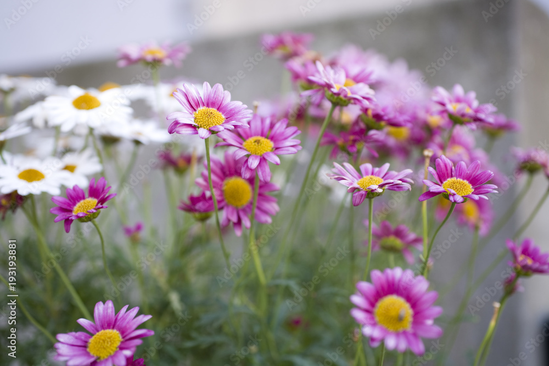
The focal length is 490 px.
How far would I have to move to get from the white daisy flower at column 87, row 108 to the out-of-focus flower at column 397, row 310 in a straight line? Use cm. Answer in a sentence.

My estimate is 22.5 centimeters.

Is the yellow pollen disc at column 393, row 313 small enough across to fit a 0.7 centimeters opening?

no

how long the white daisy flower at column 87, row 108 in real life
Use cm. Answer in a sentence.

It measures roughly 5.2 centimeters.

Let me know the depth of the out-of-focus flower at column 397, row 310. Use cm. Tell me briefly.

20.5 centimeters.

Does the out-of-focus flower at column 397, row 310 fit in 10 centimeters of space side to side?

yes

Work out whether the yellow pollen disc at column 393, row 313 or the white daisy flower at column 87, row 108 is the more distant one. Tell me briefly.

Looks like the white daisy flower.

